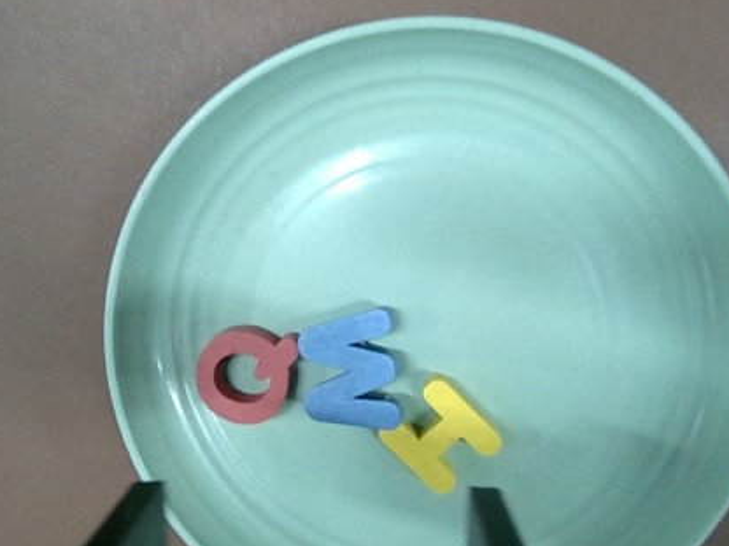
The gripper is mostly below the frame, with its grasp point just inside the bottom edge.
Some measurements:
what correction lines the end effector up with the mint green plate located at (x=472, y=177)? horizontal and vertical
right 4.6 cm / up 8.9 cm
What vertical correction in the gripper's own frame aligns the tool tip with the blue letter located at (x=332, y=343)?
up 3.6 cm
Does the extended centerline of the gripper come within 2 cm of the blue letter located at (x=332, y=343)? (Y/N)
N
